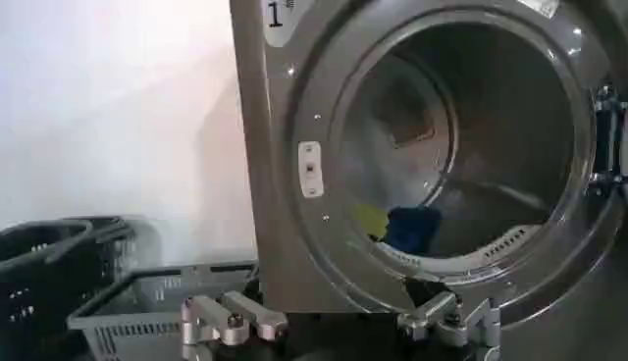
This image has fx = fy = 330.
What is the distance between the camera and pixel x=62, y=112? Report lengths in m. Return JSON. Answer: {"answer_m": 0.436}
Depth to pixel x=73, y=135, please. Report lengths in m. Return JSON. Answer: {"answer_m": 0.443}
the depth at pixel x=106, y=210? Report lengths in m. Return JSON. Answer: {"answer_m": 0.470}
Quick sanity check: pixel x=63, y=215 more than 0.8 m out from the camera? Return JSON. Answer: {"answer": false}
